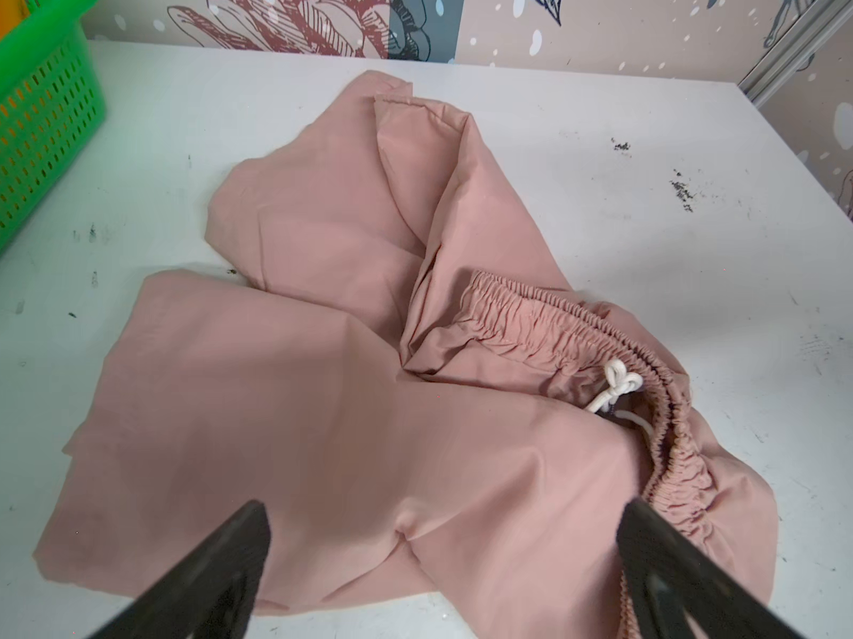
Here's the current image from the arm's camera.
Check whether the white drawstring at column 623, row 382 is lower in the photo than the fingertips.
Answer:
no
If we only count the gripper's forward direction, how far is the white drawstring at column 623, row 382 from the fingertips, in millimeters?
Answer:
116 millimeters
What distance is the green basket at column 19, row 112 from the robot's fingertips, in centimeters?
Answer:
32.8 centimeters
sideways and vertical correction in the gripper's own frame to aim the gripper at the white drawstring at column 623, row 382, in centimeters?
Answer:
11.3 centimeters right; 4.8 centimeters down
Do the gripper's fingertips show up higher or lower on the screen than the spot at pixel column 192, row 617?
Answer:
higher
